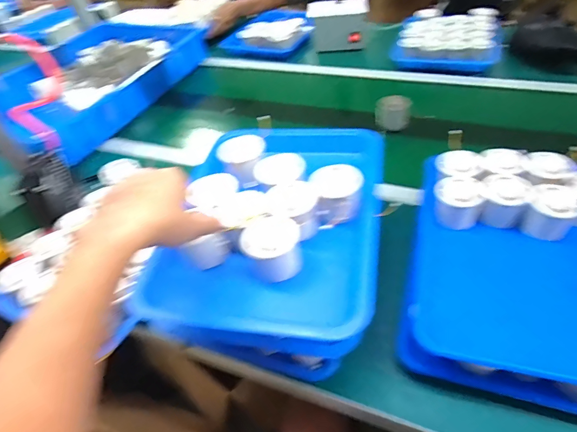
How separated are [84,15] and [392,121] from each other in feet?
3.640

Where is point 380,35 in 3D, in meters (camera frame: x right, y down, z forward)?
(0.256, -0.500, 0.993)

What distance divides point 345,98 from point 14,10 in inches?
57.79

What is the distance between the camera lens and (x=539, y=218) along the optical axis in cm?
45.6

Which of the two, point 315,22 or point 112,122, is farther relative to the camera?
point 315,22

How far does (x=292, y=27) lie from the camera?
110.9cm

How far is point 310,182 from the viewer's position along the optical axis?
0.452 metres

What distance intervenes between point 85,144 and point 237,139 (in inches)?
20.61

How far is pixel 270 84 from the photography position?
115.5cm

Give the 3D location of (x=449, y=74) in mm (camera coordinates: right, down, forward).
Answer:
(444, -389, 976)

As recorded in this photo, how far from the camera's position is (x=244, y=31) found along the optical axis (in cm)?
118.3

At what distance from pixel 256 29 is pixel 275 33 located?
7.5 cm

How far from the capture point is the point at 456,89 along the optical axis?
0.986 meters

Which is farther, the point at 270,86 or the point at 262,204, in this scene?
the point at 270,86

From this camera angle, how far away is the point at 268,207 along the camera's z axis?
0.441 metres

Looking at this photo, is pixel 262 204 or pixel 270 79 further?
pixel 270 79

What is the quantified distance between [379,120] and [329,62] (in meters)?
0.410

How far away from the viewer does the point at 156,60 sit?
39.09 inches

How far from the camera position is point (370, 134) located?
535 millimetres

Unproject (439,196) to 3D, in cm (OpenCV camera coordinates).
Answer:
(20.8, -2.7, 48.9)

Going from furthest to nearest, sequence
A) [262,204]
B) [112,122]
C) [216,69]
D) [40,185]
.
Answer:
[216,69]
[112,122]
[40,185]
[262,204]

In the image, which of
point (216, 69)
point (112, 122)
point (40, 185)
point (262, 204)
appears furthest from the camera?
point (216, 69)

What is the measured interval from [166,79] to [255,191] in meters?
0.720
